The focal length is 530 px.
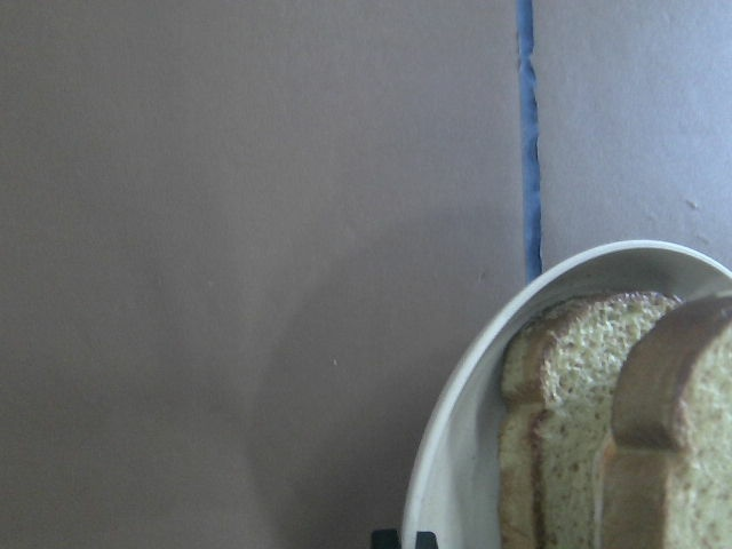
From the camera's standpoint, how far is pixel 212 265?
0.20 meters

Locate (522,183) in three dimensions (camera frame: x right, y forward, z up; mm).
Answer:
(74, 252, 45)

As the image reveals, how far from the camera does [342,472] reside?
0.21 metres

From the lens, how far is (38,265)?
0.570ft

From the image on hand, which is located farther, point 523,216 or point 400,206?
point 523,216

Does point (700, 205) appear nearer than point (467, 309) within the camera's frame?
No

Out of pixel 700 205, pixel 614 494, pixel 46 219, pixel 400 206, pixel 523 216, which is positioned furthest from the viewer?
pixel 700 205

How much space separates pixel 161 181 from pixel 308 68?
0.07 m

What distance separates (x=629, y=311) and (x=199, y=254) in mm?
158

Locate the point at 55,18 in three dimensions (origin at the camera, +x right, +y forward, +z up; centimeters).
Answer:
(-10.7, 18.1, 8.9)

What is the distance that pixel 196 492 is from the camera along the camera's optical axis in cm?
18.6

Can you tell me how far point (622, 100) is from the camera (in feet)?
0.93

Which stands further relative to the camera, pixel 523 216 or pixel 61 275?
pixel 523 216

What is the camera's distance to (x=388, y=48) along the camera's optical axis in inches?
9.08

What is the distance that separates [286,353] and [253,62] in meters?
0.11

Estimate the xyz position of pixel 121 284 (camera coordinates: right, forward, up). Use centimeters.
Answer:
(-8.4, 18.3, -0.2)

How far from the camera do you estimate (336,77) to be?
22.0 centimetres

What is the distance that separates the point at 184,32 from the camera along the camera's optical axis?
0.20 metres

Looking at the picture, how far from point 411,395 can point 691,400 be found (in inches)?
4.09

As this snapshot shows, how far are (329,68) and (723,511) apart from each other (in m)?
0.20

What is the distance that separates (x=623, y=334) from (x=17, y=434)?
0.21 meters

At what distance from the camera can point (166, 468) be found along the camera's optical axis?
0.602 feet

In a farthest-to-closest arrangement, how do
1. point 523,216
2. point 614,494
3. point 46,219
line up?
point 523,216
point 46,219
point 614,494
